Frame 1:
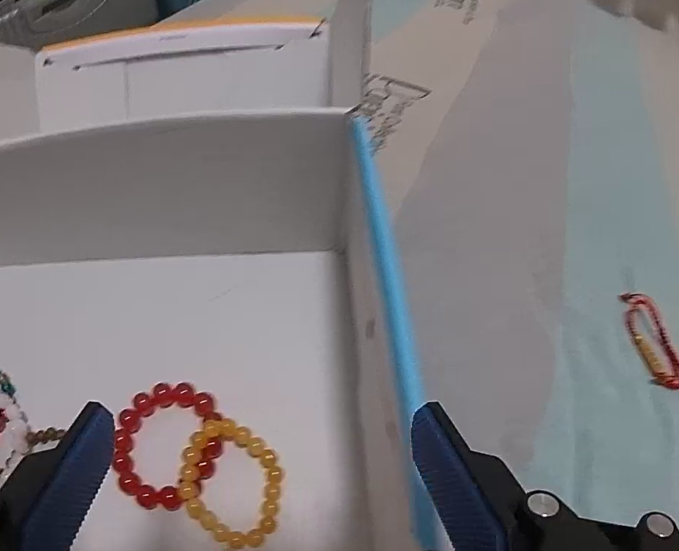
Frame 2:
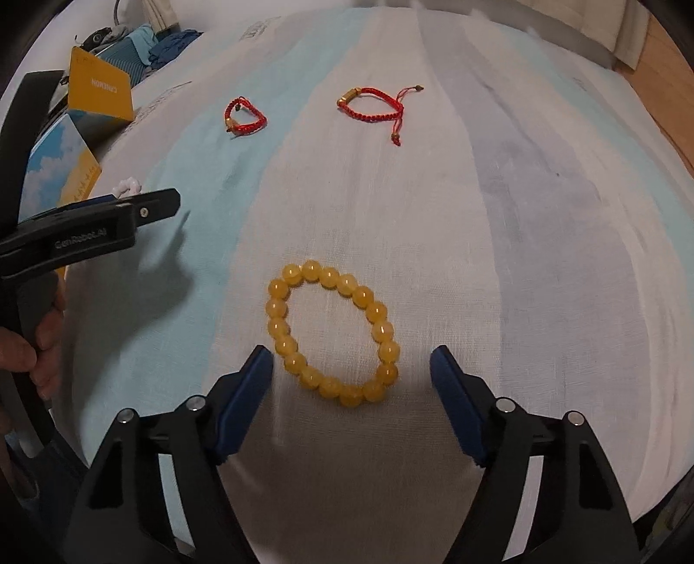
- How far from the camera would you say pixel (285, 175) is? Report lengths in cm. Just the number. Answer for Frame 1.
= 28.3
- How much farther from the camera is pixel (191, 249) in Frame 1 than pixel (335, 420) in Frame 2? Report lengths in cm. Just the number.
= 22.2
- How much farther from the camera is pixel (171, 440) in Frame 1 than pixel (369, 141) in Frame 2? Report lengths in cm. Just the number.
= 6.3
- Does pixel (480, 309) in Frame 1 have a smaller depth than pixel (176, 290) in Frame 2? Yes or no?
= No.
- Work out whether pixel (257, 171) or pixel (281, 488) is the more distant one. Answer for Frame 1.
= pixel (257, 171)
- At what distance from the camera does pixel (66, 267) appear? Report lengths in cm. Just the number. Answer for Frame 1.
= 31.9
